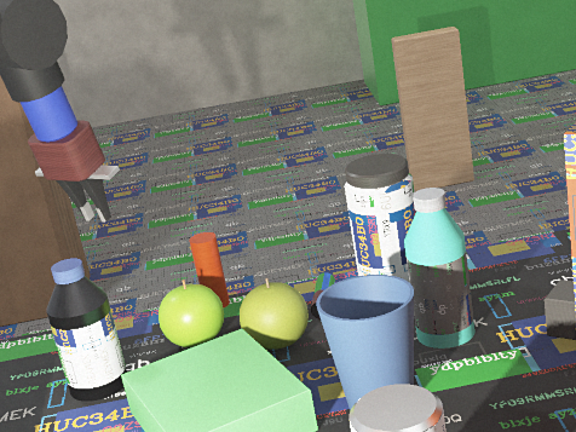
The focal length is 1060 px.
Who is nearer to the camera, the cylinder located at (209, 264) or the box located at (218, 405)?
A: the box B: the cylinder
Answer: A
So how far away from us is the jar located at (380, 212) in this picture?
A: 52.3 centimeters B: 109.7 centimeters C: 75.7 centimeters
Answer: B
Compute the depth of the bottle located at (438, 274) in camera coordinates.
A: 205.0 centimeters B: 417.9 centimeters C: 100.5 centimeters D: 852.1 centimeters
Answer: C
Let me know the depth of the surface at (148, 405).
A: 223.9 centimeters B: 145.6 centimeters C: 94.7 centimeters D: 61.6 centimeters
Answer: C
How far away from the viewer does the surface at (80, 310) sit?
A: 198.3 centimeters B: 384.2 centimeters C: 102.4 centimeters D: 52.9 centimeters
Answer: C
